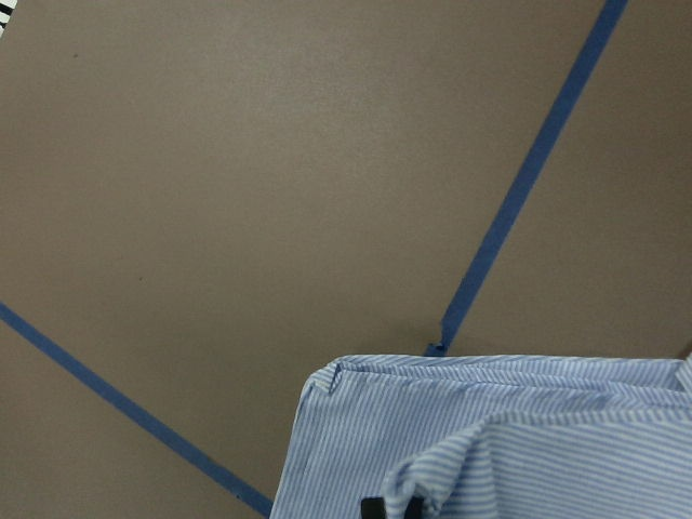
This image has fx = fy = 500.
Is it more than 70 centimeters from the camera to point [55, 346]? nope
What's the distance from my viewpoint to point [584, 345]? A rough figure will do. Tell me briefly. Roughly 24 centimeters from the viewpoint.
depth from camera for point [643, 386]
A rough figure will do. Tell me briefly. Estimated at 23 centimeters.
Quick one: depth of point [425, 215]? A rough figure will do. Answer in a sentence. The camera is 27 centimeters from point [425, 215].
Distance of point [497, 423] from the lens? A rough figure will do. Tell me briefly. Maybe 24 centimeters.
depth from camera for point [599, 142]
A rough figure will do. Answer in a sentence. That's 25 centimeters.
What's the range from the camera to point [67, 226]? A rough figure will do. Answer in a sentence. I'd say 34 centimeters.
